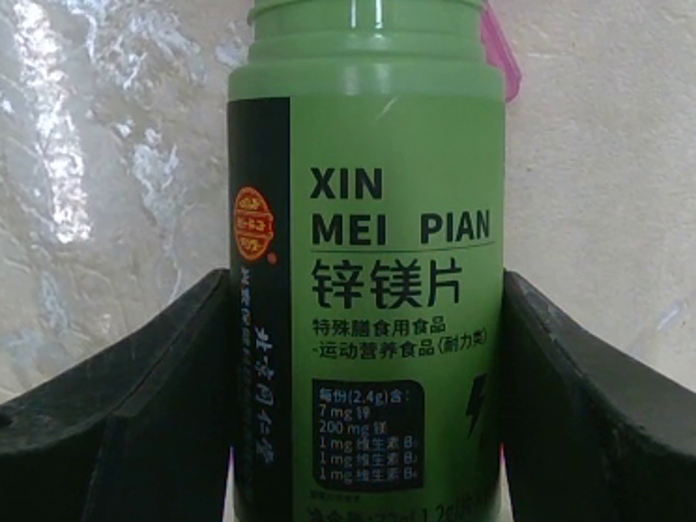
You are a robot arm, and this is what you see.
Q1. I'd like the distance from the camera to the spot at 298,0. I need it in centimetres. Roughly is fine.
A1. The spot at 298,0 sits about 11 cm away.

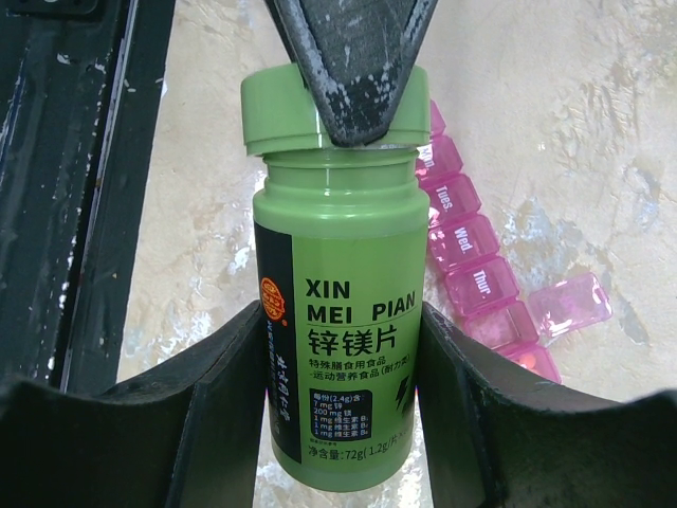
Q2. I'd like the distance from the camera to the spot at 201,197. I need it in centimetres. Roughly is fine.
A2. The spot at 201,197 sits about 29 cm away.

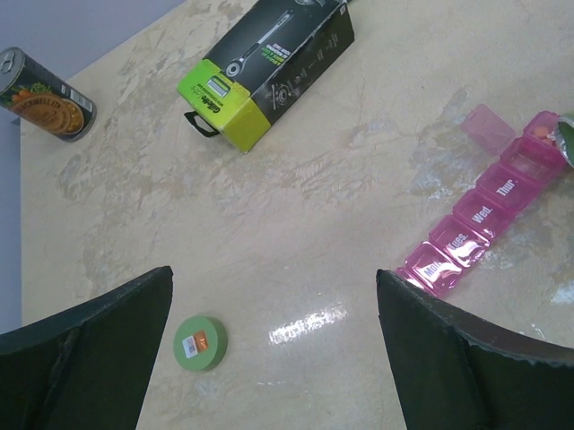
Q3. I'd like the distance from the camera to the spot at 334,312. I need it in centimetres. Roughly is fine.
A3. The spot at 334,312 sits about 31 cm away.

